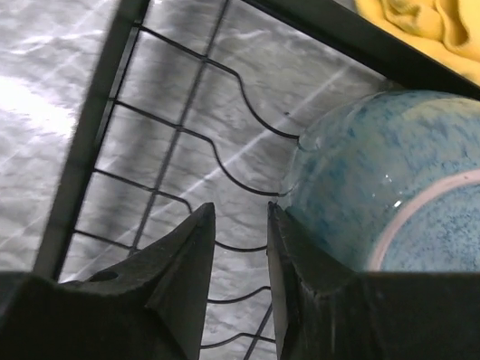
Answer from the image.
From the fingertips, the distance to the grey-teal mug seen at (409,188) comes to 0.069 meters.
